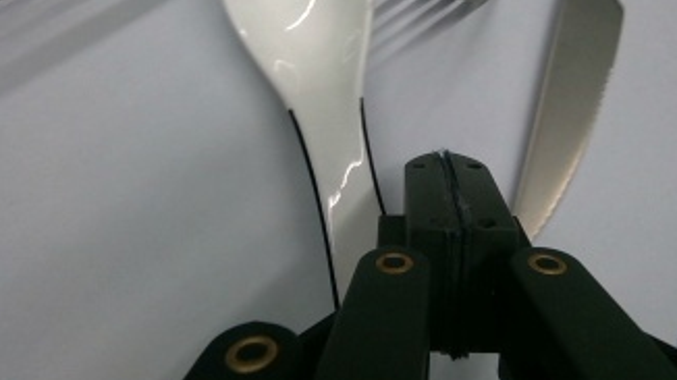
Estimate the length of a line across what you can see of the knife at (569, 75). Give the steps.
Real size ≈ 1.9 cm
Opposite edges: (547, 69), (605, 85)
Size in pixels = √((605 - 547)² + (85 - 69)²) = 60 px
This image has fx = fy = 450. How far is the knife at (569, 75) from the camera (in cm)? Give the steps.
Depth = focal length × real size / size in pixels = 450 × 1.9 / 60 = 14.2 cm
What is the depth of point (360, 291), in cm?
6.3
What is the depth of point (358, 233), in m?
0.112
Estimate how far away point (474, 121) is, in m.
0.131
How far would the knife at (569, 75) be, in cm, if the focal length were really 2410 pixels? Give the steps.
Depth = focal length × real size / size in pixels = 2410 × 1.9 / 60 = 76.3 cm
